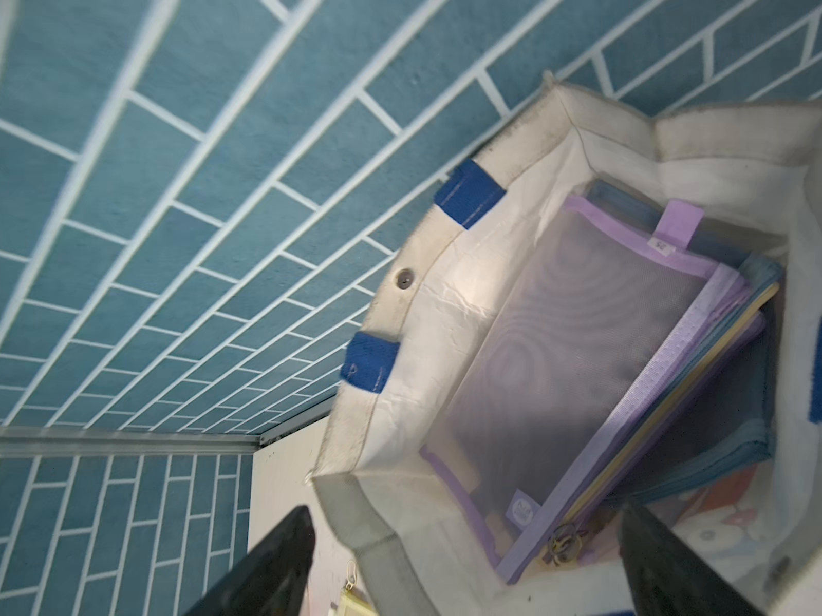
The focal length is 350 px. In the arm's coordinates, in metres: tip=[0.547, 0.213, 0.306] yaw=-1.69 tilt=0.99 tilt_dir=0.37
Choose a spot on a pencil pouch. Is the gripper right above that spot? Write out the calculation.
Pencil pouch: pixel (562, 347)
Where the gripper would land: (614, 486)
Gap right in the picture ≈ -0.014 m
Gap up in the picture ≈ 0.083 m
Picture right, in the arm's axes = (cos(yaw), sin(yaw)) = (cos(-1.69), sin(-1.69)) = (-0.119, -0.993)
Picture up, in the arm's axes = (-sin(yaw), cos(yaw)) = (0.993, -0.119)
Move = gap right · picture right + gap up · picture up = -0.014 · (-0.119, -0.993) + 0.083 · (0.993, -0.119) = (0.084, 0.004) m
Target = tip + move = (0.547, 0.213) + (0.084, 0.004) = (0.631, 0.217) m
Length of the move = √(0.084² + 0.004²) = 0.084 m
Lined up (within 0.02 m)? 0.084 ≥ 0.02, so no
